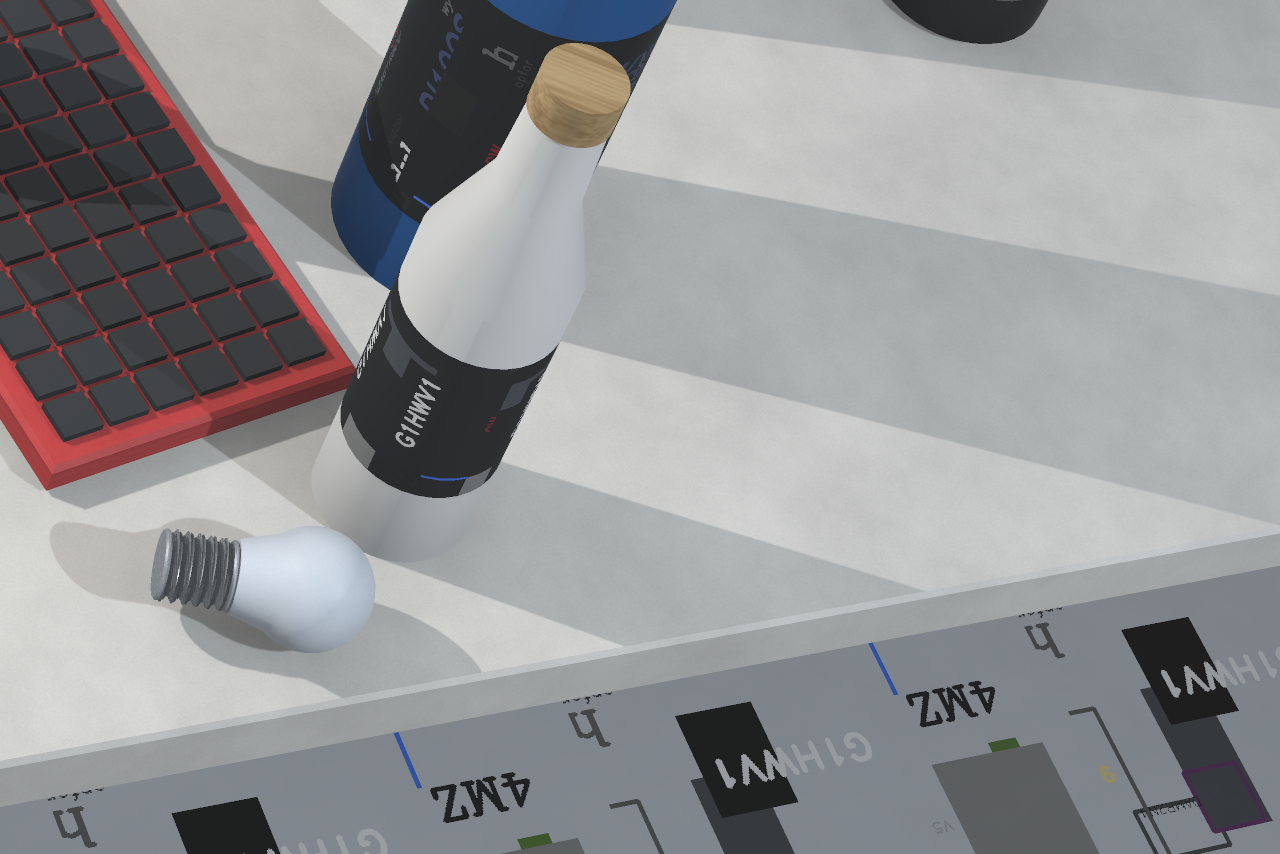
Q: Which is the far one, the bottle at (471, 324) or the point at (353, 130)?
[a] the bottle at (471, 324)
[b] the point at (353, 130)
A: [b]
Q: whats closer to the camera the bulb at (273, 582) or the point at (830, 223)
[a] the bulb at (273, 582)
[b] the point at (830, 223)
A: [a]
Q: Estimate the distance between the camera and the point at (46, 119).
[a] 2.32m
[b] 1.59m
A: [b]
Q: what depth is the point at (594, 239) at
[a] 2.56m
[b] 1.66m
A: [b]
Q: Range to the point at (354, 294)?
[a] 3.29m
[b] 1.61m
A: [b]
